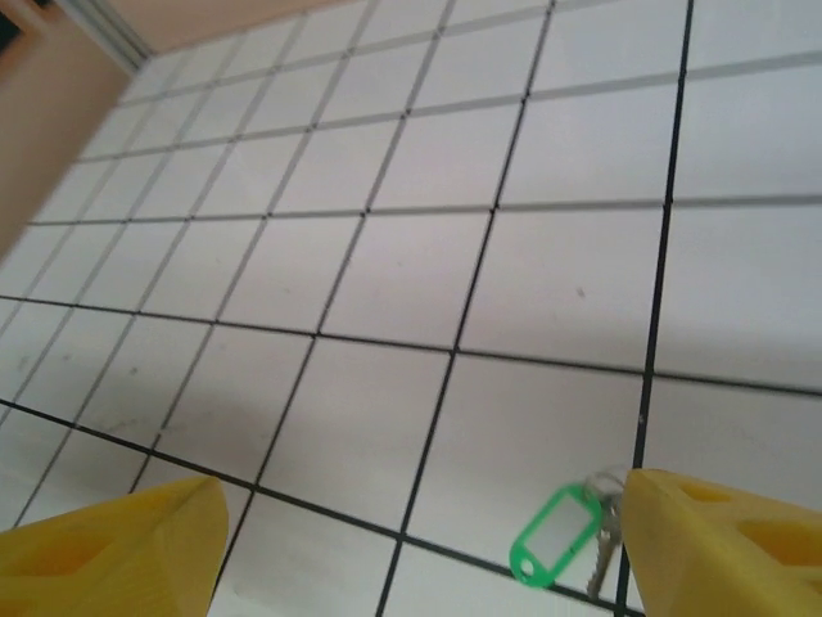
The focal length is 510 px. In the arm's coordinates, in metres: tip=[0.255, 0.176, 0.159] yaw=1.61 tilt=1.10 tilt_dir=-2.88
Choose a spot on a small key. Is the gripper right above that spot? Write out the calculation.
Small key: pixel (609, 539)
Where the gripper would land: (569, 583)
Gap right in the picture: about 0.019 m
Gap up in the picture: about 0.015 m
Picture right, in the arm's axes = (cos(yaw), sin(yaw)) = (cos(1.61), sin(1.61)) = (-0.039, 0.999)
Picture up, in the arm's axes = (-sin(yaw), cos(yaw)) = (-0.999, -0.039)
Move = gap right * picture right + gap up * picture up = 0.019 * (-0.039, 0.999) + 0.015 * (-0.999, -0.039) = (-0.016, 0.018) m
Target = tip + move = (0.255, 0.176) + (-0.016, 0.018) = (0.239, 0.194) m
Distance to move = sqrt((-0.016)^2 + 0.018^2) = 0.024 m
Lined up (within 0.02 m)? 0.024 >= 0.02, so no
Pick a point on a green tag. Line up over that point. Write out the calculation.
Green tag: pixel (569, 519)
Where the gripper would land: (569, 583)
Gap right in the picture: about 0.005 m
Gap up in the picture: about 0.025 m
Picture right, in the arm's axes = (cos(yaw), sin(yaw)) = (cos(1.61), sin(1.61)) = (-0.039, 0.999)
Picture up, in the arm's axes = (-sin(yaw), cos(yaw)) = (-0.999, -0.039)
Move = gap right * picture right + gap up * picture up = 0.005 * (-0.039, 0.999) + 0.025 * (-0.999, -0.039) = (-0.025, 0.004) m
Target = tip + move = (0.255, 0.176) + (-0.025, 0.004) = (0.230, 0.180) m
Distance to move = sqrt((-0.025)^2 + 0.004^2) = 0.025 m
Lined up to begin with (within 0.02 m)? 0.025 >= 0.02, so no
